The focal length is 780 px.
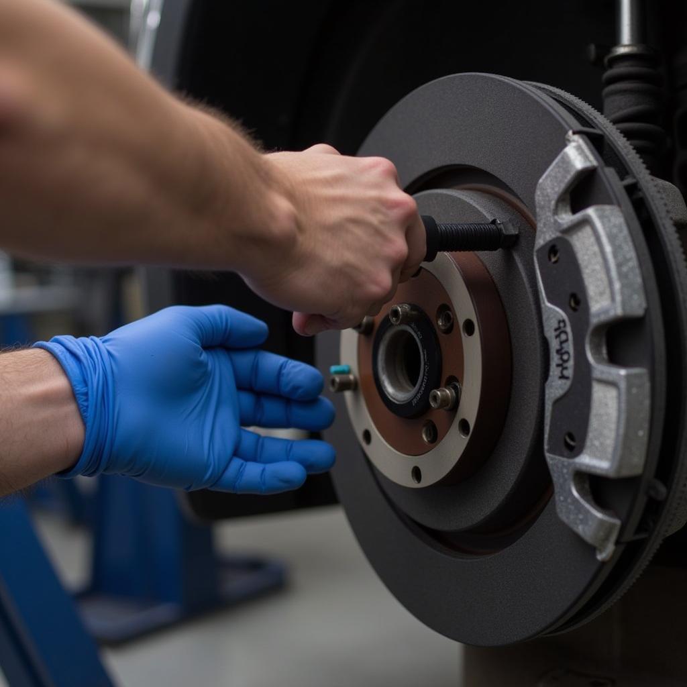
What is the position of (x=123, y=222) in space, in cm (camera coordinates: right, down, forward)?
(-13, -7, 47)

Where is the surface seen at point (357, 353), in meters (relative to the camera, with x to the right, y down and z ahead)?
(0.01, 0.01, 0.79)

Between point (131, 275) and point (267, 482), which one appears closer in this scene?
point (267, 482)

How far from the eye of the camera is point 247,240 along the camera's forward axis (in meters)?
0.54

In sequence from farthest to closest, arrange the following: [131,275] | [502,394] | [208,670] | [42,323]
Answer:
1. [42,323]
2. [131,275]
3. [208,670]
4. [502,394]

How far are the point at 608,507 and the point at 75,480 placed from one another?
2.46 metres

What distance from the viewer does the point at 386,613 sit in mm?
1703

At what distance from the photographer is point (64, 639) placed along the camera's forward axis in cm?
115

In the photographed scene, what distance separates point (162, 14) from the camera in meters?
1.00

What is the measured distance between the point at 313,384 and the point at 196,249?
345 millimetres

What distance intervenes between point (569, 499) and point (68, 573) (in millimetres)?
1909

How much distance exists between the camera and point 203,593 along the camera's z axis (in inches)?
70.6

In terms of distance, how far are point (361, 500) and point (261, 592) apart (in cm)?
116

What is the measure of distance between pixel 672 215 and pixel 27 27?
18.3 inches

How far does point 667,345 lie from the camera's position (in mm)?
551

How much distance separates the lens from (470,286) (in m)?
0.64

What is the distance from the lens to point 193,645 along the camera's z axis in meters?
1.65

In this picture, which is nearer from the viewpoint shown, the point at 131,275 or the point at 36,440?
the point at 36,440

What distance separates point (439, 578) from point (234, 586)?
1286mm

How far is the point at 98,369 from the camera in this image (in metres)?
0.78

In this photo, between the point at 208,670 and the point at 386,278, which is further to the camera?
the point at 208,670

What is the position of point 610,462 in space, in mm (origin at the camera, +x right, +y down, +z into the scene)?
(175, 78, 511)

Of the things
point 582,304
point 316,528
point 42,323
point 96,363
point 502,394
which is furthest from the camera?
point 42,323
